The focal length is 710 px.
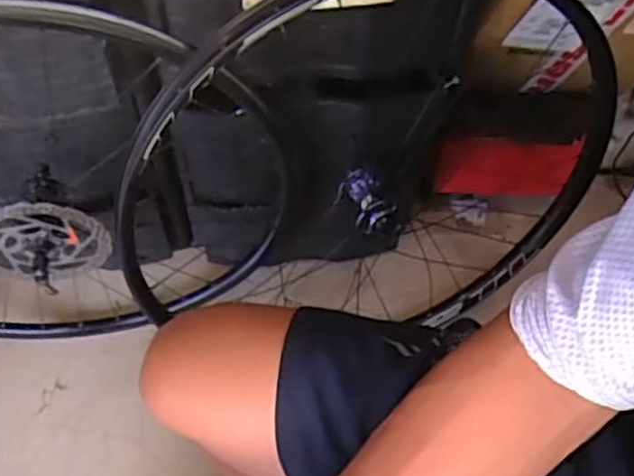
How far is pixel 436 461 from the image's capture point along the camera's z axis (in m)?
0.409

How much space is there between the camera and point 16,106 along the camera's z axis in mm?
701

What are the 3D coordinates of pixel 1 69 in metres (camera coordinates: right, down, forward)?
(-0.296, -0.158, 0.648)

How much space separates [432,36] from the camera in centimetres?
73.9

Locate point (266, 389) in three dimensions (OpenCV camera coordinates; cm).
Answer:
(-3.6, 10.5, 49.3)

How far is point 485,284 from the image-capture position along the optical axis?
102.7 cm

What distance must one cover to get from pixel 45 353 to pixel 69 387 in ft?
0.218

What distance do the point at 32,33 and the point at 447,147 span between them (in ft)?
1.862

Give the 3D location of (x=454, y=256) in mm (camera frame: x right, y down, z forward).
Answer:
(210, 29, 1117)

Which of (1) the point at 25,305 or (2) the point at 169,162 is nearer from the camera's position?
(2) the point at 169,162

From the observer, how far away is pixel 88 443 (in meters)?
0.969

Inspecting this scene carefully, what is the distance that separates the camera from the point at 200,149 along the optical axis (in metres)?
0.811

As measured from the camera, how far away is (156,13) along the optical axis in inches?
26.76

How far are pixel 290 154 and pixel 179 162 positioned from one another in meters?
0.137

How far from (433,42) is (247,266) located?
0.393 m

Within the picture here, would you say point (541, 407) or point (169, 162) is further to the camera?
point (169, 162)

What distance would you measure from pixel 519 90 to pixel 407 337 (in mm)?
539

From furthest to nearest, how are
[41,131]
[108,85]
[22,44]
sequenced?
[41,131]
[108,85]
[22,44]

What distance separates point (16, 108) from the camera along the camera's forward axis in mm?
706

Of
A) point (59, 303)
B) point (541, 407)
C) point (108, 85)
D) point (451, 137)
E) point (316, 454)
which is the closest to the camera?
point (541, 407)

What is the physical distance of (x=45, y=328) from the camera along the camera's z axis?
1040 mm

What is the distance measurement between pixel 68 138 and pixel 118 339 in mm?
344

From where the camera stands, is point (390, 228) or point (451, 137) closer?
point (390, 228)
